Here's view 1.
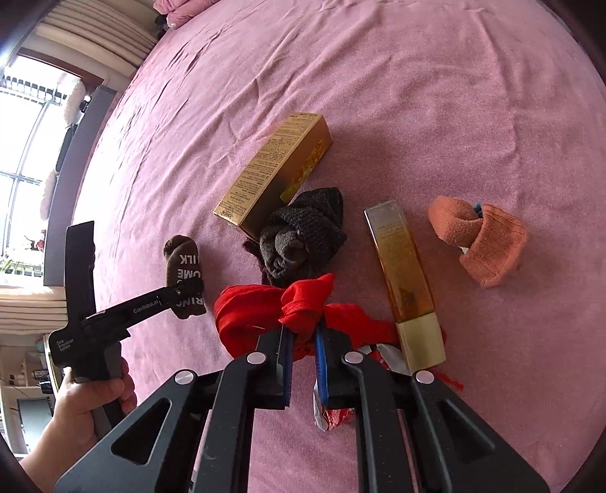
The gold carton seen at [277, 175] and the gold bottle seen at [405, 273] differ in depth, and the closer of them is the gold bottle.
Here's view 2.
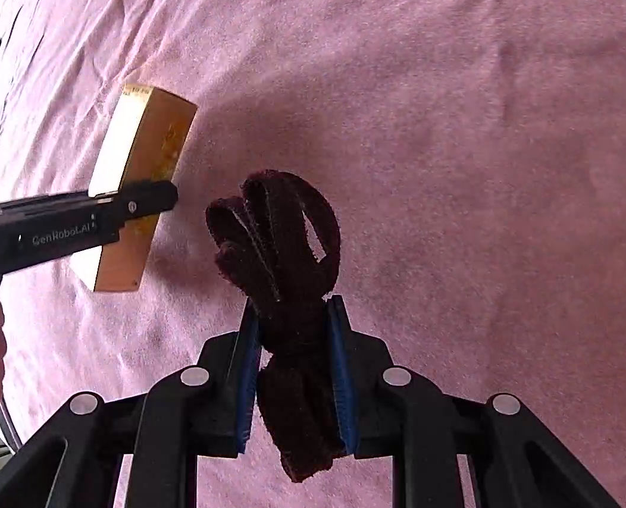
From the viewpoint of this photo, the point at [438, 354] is 16.0 cm away.
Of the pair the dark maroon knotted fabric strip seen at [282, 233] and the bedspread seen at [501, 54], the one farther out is the bedspread.
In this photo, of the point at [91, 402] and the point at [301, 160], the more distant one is the point at [301, 160].
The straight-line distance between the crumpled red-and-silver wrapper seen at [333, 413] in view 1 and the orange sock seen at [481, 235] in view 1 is 16.4 cm.
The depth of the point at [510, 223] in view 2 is 14.8 cm.
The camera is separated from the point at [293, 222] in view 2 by 11.3 cm.
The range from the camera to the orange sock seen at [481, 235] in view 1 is 10.9 cm.
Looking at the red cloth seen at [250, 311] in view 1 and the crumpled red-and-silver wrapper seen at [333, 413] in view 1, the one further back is the crumpled red-and-silver wrapper.
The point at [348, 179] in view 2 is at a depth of 17.8 cm.
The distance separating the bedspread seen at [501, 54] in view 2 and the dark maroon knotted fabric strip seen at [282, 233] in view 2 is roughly 14.1 cm.
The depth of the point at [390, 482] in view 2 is 16.8 cm.
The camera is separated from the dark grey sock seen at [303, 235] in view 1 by 15.5 cm.
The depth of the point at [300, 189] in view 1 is 21.3 cm.
